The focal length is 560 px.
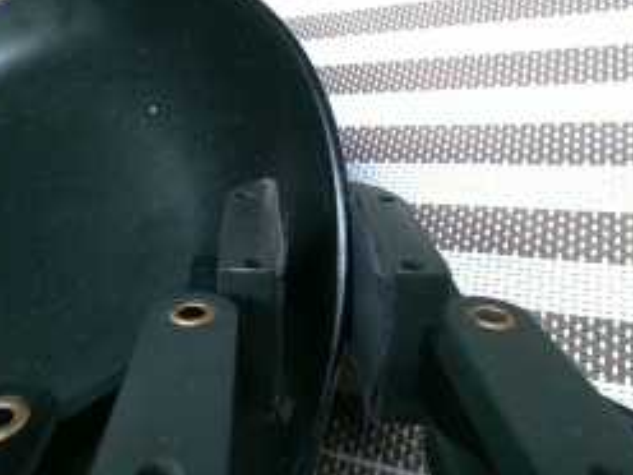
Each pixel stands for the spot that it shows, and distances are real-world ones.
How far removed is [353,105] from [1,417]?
11.8 centimetres

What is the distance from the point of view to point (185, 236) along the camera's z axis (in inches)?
5.31

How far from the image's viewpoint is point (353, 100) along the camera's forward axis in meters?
0.154

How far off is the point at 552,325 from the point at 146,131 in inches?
4.50

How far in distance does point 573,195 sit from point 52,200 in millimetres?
141

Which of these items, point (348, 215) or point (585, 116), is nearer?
point (348, 215)

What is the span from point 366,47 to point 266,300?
0.109 metres

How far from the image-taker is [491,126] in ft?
0.444

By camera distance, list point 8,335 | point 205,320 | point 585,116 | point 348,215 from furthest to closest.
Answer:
point 8,335, point 585,116, point 348,215, point 205,320

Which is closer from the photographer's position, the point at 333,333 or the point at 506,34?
the point at 333,333

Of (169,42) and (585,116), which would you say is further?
(169,42)

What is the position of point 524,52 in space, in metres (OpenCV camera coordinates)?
(0.052, -0.047, 0.142)

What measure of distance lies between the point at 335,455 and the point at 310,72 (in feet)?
0.243

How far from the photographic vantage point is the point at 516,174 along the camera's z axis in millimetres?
127

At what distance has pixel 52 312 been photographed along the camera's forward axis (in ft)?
0.483

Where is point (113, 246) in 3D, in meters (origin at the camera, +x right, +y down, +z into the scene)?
(-0.056, 0.002, 0.149)

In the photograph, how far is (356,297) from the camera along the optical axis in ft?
0.282

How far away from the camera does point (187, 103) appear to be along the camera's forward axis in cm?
14.5

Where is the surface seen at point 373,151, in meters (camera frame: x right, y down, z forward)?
(0.014, -0.022, 0.143)

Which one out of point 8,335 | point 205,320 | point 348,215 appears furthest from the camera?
point 8,335

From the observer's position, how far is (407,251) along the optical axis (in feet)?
0.257

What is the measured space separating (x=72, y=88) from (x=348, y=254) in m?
0.126

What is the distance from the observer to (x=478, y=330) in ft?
0.233
